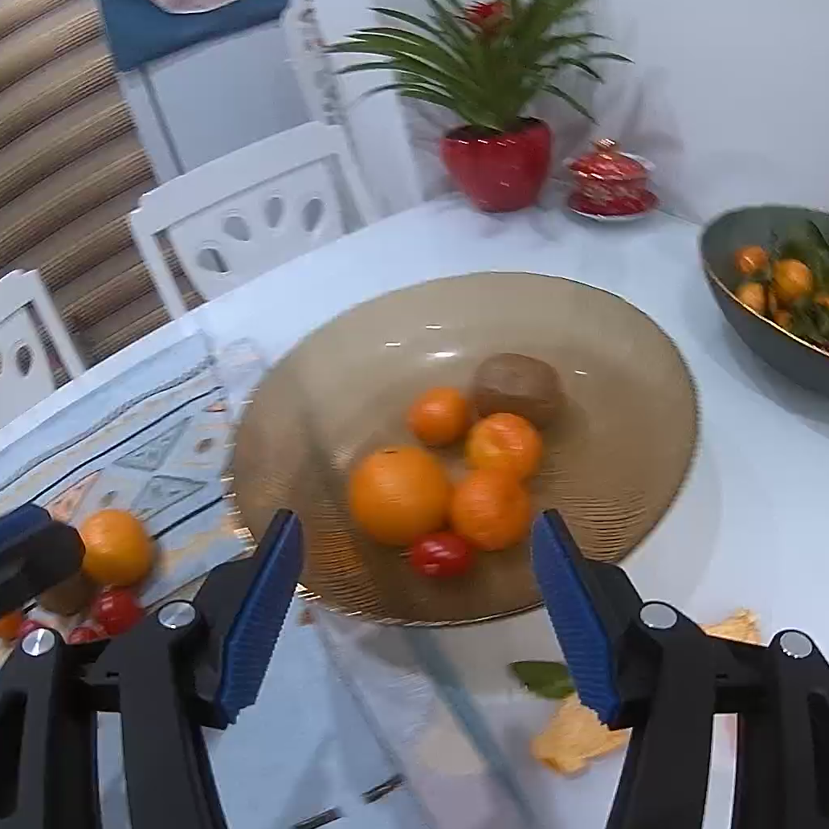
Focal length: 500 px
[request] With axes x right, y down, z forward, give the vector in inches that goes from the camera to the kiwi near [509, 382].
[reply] [2.4, -0.3, 12.1]
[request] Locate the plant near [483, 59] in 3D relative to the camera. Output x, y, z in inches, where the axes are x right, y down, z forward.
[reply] [3.2, -15.5, 18.9]
